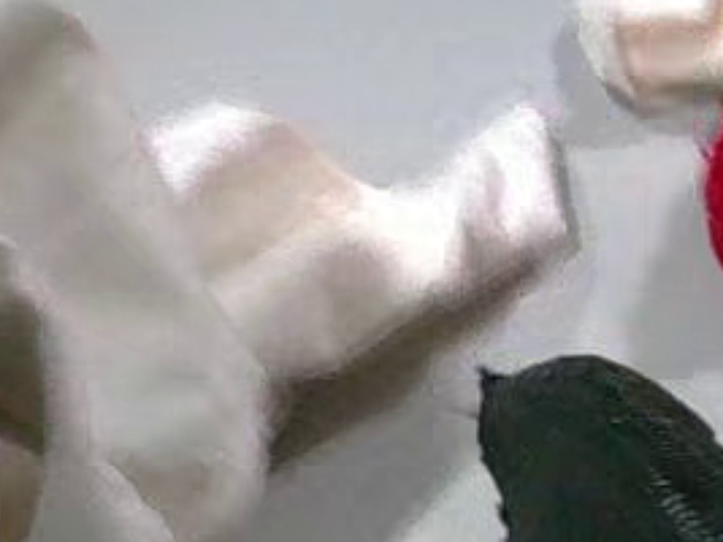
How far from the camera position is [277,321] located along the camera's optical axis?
23.0cm

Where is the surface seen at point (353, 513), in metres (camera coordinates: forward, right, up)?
(0.220, -0.002, -0.049)

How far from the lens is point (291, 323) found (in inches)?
9.11

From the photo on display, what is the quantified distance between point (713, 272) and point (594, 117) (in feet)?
0.227

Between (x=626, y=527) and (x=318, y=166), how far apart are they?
0.193 m

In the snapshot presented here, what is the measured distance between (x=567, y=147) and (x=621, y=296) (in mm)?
60

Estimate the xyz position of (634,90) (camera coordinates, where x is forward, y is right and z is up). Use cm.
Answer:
(28.1, 6.5, 4.4)

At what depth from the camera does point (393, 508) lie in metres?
0.219

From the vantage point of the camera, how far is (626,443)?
0.079m

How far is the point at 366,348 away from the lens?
244 millimetres

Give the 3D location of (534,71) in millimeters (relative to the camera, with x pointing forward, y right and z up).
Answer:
(323, 48, 56)

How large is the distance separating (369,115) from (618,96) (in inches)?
2.93

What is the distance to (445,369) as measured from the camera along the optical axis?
244 millimetres

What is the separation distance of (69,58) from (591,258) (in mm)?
156

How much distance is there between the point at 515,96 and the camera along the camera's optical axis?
12.48 inches

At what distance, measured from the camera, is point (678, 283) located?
9.54 inches

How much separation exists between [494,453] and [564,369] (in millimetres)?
11

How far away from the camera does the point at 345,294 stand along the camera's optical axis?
0.237 m
